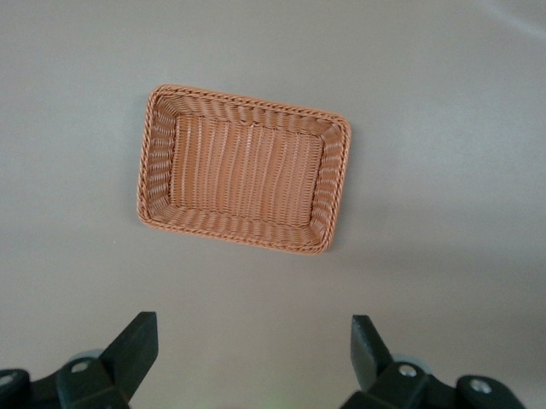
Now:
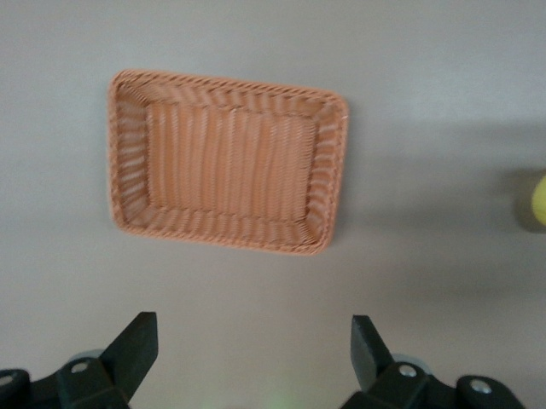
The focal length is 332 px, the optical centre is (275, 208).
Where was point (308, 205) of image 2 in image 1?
[312, 212]
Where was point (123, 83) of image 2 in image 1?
[161, 96]
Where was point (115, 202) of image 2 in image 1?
[142, 198]
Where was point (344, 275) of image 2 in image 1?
[340, 279]
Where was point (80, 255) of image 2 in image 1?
[100, 247]
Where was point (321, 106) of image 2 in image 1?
[328, 125]
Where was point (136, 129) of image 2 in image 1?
[166, 137]
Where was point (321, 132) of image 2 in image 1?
[326, 149]
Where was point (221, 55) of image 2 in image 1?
[244, 79]
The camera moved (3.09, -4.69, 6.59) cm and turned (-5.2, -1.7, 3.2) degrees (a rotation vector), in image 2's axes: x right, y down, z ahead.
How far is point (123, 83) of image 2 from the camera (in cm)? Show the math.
Same point in image 1: (161, 96)
Lens distortion: small
Without the rotation = (161, 96) rotated by (5.2, 1.7, -3.2) degrees = (161, 69)
Disparity in x = 161 − 123 = 38 px
Pixels from centre = 161 − 275 = -114 px
Depth = (focal length × move right − pixels from centre × move ahead) ÷ disparity = (332 × 3.09 − (-114) × 6.59) ÷ 38 = (1025.88 − (-751.26)) ÷ 38 = 1777.14 ÷ 38 = 46.8 cm
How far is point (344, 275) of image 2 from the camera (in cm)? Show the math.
Same point in image 1: (340, 279)
Lens distortion: small
Without the rotation = (340, 279) rotated by (5.2, 1.7, -3.2) degrees = (352, 244)
Disparity in y = 244 − 275 = -31 px
Pixels from centre = 244 − 208 = 36 px
Depth = (focal length × move down − pixels from centre × move ahead) ÷ disparity = (332 × (-4.69) − 36 × 6.59) ÷ (-31) = (-1557.08 − 237.24) ÷ (-31) = -1794.32 ÷ (-31) = 57.9 cm
